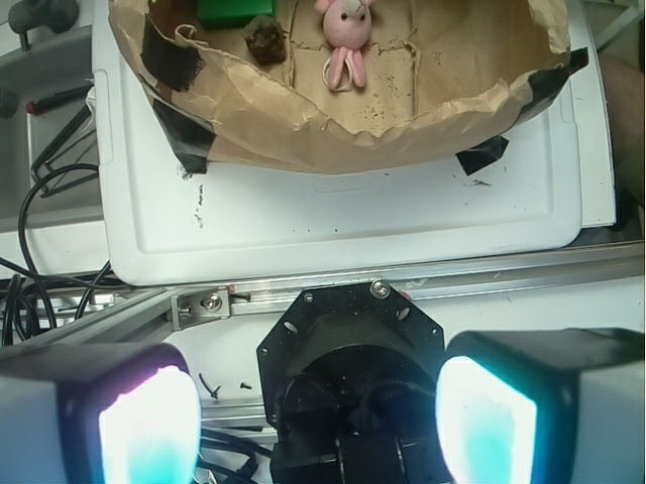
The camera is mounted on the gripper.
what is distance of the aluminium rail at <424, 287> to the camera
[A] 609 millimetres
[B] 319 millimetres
B
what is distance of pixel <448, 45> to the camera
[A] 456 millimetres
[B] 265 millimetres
B
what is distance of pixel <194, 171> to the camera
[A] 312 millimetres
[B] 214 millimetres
A
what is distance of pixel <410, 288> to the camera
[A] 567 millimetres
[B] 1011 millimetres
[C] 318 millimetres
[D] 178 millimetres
C
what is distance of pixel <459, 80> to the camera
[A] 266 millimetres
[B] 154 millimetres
A
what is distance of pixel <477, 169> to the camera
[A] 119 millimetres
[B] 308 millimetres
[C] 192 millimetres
B
